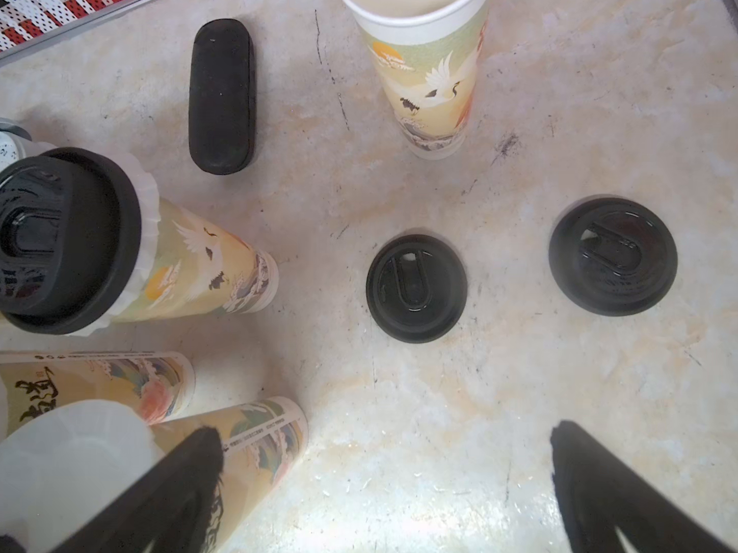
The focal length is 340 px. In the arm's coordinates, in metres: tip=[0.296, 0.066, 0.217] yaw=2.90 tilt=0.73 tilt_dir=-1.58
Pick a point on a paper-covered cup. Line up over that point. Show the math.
Paper-covered cup: at (63, 457)
Spot straight below the gripper: (435, 386)
Error right in the image ≈ -0.149 m
Error up in the image ≈ -0.016 m
Image right, in the arm's axes = (cos(yaw), sin(yaw)) = (cos(2.90), sin(2.90)) = (-0.971, 0.239)
Image up, in the arm's axes = (-sin(yaw), cos(yaw)) = (-0.239, -0.971)
Move = error right × image right + error up × image up = -0.149 × (-0.971, 0.239) + (-0.016) × (-0.239, -0.971) = (0.149, -0.020) m
New position = tip + move = (0.296, 0.066) + (0.149, -0.020) = (0.445, 0.046) m
Distance to move = √(0.149² + (-0.020)²) = 0.150 m
Lined up before the move (within 0.02 m)? 0.150 ≥ 0.02, so no
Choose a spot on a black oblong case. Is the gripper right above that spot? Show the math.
Black oblong case: at (222, 97)
Spot straight below the gripper: (435, 386)
Error right in the image ≈ -0.202 m
Error up in the image ≈ 0.261 m
Image right, in the arm's axes = (cos(yaw), sin(yaw)) = (cos(2.90), sin(2.90)) = (-0.971, 0.239)
Image up, in the arm's axes = (-sin(yaw), cos(yaw)) = (-0.239, -0.971)
Move = error right × image right + error up × image up = -0.202 × (-0.971, 0.239) + 0.261 × (-0.239, -0.971) = (0.134, -0.302) m
New position = tip + move = (0.296, 0.066) + (0.134, -0.302) = (0.430, -0.236) m
Distance to move = √(0.134² + (-0.302)²) = 0.330 m
Lined up (within 0.02 m)? 0.330 ≥ 0.02, so no
